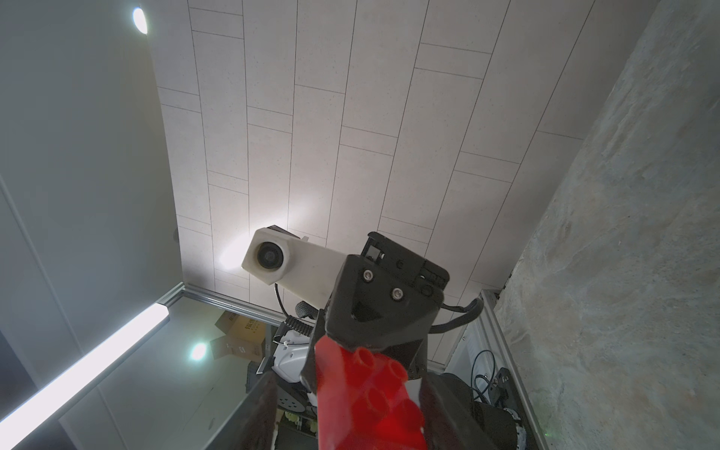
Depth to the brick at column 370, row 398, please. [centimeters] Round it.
approximately 9 cm
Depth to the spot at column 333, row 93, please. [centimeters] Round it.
approximately 55 cm
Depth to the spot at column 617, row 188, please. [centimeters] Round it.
approximately 33 cm
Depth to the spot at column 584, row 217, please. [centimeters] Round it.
approximately 37 cm
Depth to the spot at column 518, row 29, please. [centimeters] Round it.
approximately 44 cm
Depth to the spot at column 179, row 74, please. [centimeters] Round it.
approximately 62 cm
